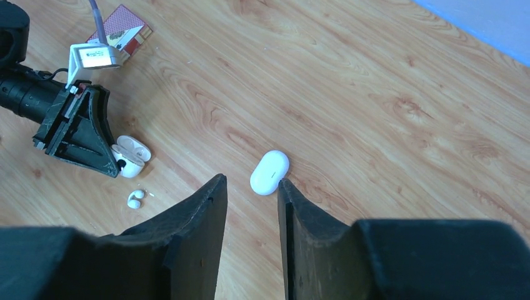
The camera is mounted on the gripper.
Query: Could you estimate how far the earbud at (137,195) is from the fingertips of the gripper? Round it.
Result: Around 0.31m to the earbud at (137,195).
